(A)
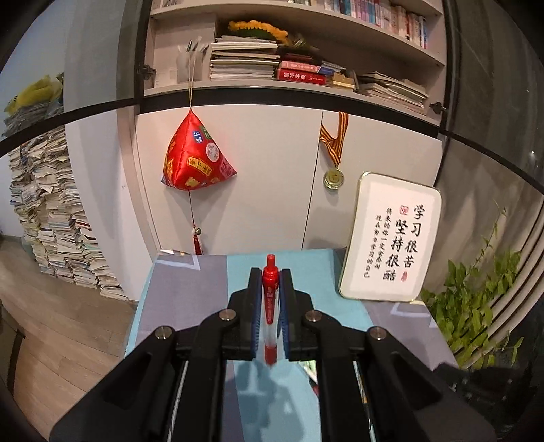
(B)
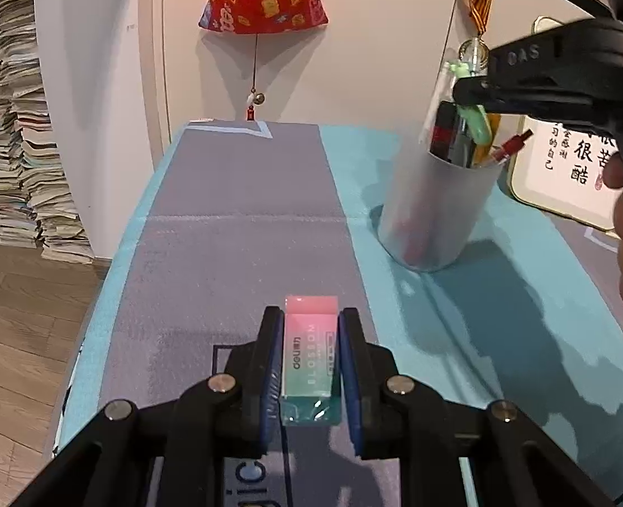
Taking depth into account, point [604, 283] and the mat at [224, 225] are 384 mm apart.
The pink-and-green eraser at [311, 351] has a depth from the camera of 110 mm.
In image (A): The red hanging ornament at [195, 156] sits 408 mm from the camera.
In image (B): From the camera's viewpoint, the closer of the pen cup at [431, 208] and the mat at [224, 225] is the pen cup.
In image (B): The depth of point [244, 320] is 207 mm.
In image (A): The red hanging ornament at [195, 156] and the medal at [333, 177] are 389 mm apart.
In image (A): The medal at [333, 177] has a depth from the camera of 590 mm.
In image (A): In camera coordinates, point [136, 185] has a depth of 522 mm.
